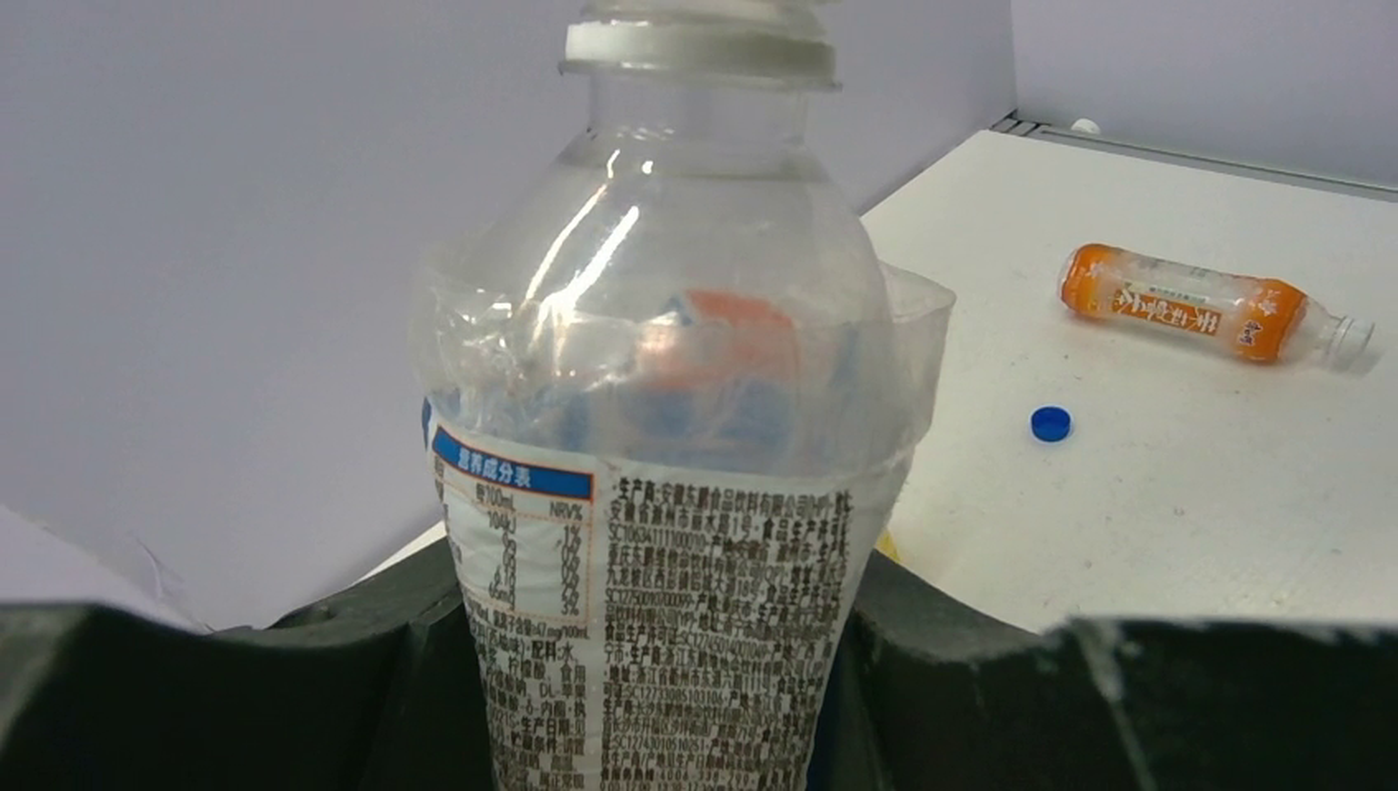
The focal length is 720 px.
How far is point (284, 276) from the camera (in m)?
0.618
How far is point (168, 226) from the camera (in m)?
0.559
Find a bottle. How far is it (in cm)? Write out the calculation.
Pixel: (1245, 313)
Edges: (1207, 343), (1224, 274)
Span in pixels = sqrt((1224 - 1207)^2 + (343 - 274)^2) = 71 px
Actual span ≈ 5.7 cm
Distance = focal length * actual span / span in pixels = 720 * 5.7 / 71 = 57.8 cm
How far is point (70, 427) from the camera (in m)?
0.584
